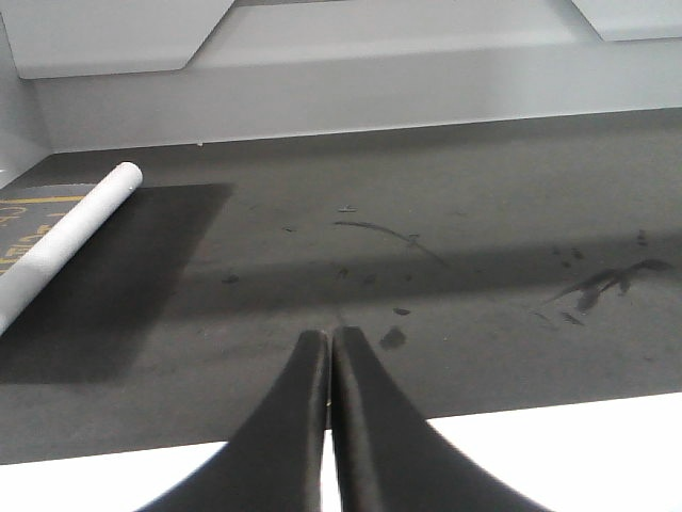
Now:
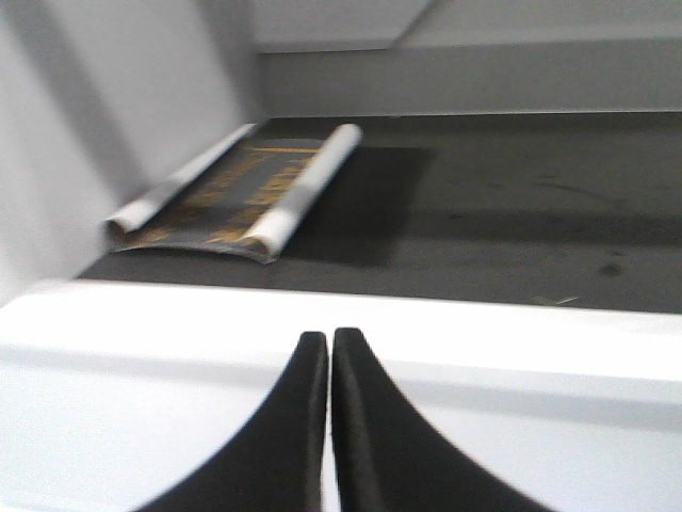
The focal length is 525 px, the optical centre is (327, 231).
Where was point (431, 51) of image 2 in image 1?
[229, 71]
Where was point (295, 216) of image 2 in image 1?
[3, 313]
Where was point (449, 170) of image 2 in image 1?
[242, 211]
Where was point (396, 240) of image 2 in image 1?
[148, 327]
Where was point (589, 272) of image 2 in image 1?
[368, 347]
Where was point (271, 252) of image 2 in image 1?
out of view
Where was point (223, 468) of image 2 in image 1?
on the gripper
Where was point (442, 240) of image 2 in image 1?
[206, 319]
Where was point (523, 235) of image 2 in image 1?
[305, 298]
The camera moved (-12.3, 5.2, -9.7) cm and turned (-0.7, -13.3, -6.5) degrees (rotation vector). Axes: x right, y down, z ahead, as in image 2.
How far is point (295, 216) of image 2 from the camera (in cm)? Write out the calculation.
Same point in image 1: (3, 313)
Lens distortion: small
With the camera's turn undone = (3, 313) rotated by (0.7, 13.3, 6.5) degrees = (147, 271)
Parallax in x = 147 - 295 = -148 px
Pixels from centre = 147 - 327 = -180 px
Depth = (focal length * move right - pixels from centre * move ahead) / parallax = (525 * (-12.3) - (-180) * (-9.7)) / (-148) = (-6457.5 - 1746) / (-148) = -8203.5 / (-148) = 55.4 cm
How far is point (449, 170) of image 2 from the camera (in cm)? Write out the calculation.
Same point in image 1: (242, 211)
Lens distortion: small
With the camera's turn undone = (242, 211) rotated by (0.7, 13.3, 6.5) degrees = (368, 202)
Parallax in x = 368 - 449 = -81 px
Pixels from centre = 368 - 327 = 41 px
Depth = (focal length * move right - pixels from centre * move ahead) / parallax = (525 * (-12.3) - 41 * (-9.7)) / (-81) = (-6457.5 - (-397.7)) / (-81) = -6059.8 / (-81) = 74.8 cm
